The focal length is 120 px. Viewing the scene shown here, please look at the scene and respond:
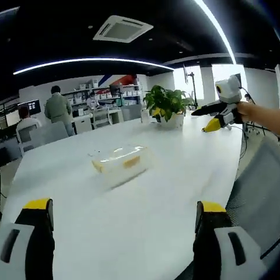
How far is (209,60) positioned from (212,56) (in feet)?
1.807

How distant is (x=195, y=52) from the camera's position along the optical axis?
3.878m

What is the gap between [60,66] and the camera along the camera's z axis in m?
3.614

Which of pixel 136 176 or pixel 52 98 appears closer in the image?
pixel 136 176

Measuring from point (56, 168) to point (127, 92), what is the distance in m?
6.781

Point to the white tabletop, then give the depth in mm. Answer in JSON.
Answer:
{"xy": [140, 222], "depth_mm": 226}

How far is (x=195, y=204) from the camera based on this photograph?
9.93 inches

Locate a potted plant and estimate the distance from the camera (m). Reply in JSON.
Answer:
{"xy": [166, 106], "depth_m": 0.844}

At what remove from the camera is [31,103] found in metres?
2.169

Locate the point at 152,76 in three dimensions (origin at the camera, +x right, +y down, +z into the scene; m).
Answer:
(0.888, -4.203, 7.452)

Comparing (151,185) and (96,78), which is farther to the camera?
(96,78)

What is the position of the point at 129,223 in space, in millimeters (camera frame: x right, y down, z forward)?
(-17, 181, 225)

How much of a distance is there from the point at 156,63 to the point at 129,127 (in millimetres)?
5860

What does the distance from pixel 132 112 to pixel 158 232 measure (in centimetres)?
263.3

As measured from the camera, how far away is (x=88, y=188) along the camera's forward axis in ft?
1.126

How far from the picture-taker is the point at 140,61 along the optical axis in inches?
191.09

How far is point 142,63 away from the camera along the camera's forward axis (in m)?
5.073

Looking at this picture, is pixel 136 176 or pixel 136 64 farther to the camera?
pixel 136 64

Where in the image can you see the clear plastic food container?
(119, 162)

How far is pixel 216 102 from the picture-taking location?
0.346 meters
